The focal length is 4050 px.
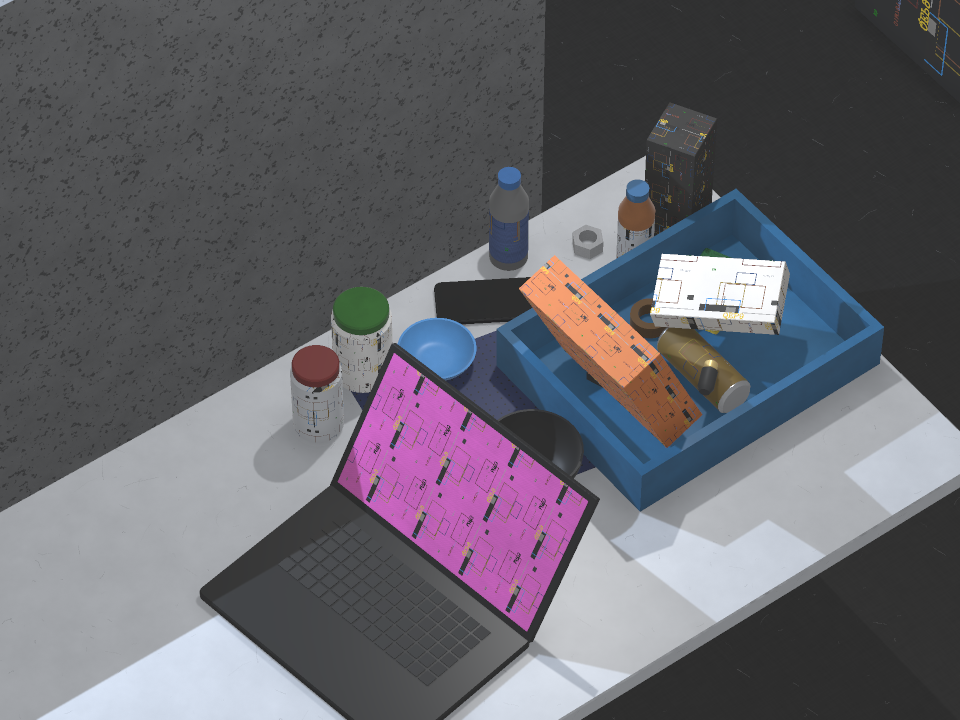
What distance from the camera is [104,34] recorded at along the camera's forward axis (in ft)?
16.779

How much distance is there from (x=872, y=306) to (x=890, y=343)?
78 millimetres

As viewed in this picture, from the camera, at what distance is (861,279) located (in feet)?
20.754

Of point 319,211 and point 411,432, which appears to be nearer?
point 411,432

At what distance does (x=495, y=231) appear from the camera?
533.2 cm

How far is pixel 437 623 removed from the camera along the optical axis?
5005 mm

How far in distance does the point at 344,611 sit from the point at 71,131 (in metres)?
0.726

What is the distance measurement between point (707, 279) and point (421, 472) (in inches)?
18.65

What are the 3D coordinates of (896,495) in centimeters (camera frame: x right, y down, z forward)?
(52.9, 17.2, 514.6)

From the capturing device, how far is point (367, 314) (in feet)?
16.935

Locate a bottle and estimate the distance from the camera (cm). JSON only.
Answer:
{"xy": [635, 217], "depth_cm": 529.7}

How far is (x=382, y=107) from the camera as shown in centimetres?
558.4

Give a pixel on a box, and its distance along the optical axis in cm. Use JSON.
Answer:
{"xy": [720, 294], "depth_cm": 521.1}

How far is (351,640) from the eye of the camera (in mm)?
4989

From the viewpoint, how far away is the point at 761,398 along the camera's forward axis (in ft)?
16.891

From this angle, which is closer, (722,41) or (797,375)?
(797,375)

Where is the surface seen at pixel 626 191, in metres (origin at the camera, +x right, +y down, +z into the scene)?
(0.191, -0.220, 5.285)

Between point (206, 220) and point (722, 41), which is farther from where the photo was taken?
point (722, 41)

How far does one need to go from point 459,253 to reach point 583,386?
28.78 inches
